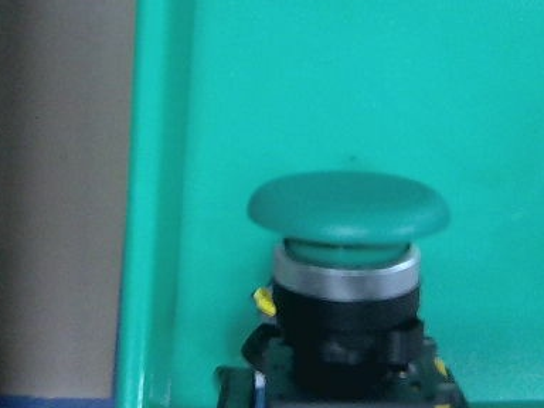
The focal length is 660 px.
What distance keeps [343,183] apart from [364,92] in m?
0.12

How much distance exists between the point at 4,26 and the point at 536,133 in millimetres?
217

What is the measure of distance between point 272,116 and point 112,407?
0.14 metres

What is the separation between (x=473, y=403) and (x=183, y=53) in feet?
0.68

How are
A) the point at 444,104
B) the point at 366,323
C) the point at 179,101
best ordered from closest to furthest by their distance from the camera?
the point at 366,323 < the point at 179,101 < the point at 444,104

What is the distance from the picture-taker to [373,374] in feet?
0.45

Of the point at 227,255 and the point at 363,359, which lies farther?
the point at 227,255

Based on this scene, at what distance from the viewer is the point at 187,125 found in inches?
10.11

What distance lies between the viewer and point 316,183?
15.2 centimetres

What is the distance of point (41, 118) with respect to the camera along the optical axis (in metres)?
0.25

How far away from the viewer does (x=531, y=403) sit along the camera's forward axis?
31.7cm

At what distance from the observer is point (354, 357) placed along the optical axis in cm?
13.4

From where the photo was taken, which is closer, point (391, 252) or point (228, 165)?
point (391, 252)

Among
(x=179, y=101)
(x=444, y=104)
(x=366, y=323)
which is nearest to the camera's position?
(x=366, y=323)

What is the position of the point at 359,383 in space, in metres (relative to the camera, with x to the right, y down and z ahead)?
(0.018, 0.036, 0.135)

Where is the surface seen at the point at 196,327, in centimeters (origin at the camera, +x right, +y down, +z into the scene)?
(-3.2, 5.2, 28.1)

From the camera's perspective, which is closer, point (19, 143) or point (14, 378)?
point (19, 143)

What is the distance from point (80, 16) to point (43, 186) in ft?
0.22

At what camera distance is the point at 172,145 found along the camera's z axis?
247 mm

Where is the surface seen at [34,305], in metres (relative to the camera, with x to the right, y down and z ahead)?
(-0.096, 0.041, 0.271)

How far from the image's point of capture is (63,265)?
0.879 ft

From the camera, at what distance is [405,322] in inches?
5.44

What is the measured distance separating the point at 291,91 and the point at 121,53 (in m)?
0.07
